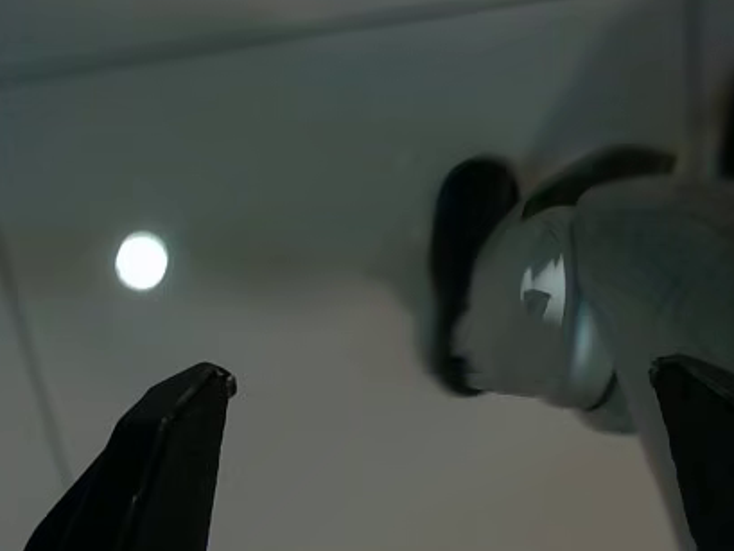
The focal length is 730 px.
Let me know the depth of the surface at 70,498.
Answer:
Roughly 8 centimetres from the viewpoint.
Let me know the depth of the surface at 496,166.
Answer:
Roughly 55 centimetres from the viewpoint.
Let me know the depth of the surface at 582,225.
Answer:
Roughly 24 centimetres from the viewpoint.
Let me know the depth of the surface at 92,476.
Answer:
Roughly 8 centimetres from the viewpoint.
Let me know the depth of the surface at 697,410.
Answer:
Roughly 10 centimetres from the viewpoint.
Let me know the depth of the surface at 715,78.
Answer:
Roughly 55 centimetres from the viewpoint.
